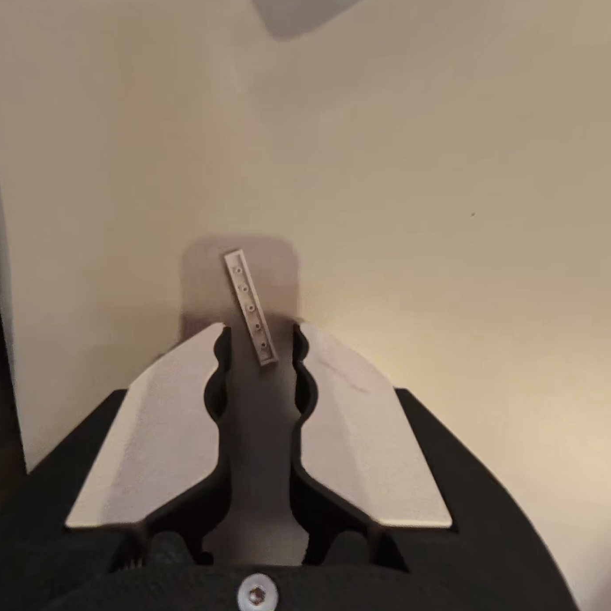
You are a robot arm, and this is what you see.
estimated depth of the point at 594,300: 15.4 centimetres
camera depth of the point at 406,495: 6.6 centimetres
Euclidean distance the point at 31,388 to the point at 238,513: 10.7 centimetres
the point at 51,454 range from camera: 6.6 centimetres
